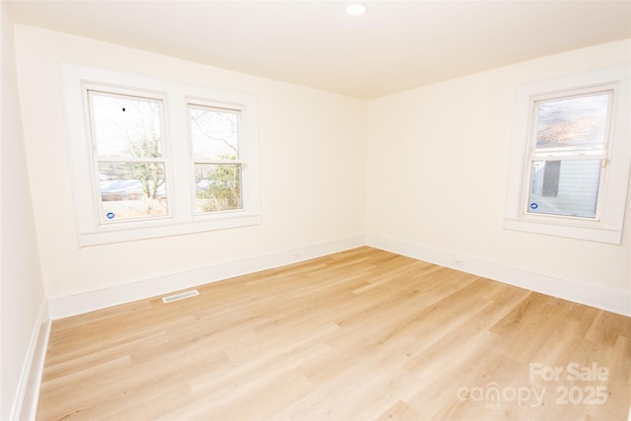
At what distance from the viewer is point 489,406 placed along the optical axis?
1670 millimetres

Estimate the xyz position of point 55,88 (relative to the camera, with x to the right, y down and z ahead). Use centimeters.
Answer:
(-220, -104, 251)

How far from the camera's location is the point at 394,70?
11.2 feet

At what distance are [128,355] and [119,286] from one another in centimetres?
102

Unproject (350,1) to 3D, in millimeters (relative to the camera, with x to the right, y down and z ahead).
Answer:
(242, -1446, 2043)

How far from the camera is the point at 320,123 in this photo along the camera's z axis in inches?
171

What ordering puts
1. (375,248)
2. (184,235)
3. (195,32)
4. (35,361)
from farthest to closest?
(375,248) → (184,235) → (195,32) → (35,361)

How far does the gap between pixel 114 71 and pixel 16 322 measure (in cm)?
221

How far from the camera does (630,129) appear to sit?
8.51 feet

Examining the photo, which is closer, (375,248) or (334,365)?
(334,365)

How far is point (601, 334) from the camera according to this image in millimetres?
2373

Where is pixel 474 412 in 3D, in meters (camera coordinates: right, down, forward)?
(0.88, 1.11, 1.63)

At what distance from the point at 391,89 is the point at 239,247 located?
3033 mm

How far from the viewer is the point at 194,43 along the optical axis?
8.89 ft

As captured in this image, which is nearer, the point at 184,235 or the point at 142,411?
the point at 142,411

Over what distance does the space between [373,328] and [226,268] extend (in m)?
1.96

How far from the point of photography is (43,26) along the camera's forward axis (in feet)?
7.84

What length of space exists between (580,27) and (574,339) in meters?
2.50

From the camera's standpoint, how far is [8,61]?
6.72ft

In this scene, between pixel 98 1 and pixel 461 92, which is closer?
pixel 98 1

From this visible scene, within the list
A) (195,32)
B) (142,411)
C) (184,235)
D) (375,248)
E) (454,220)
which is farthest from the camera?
(375,248)

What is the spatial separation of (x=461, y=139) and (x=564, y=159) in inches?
42.1

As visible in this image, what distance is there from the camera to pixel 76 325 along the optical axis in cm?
253
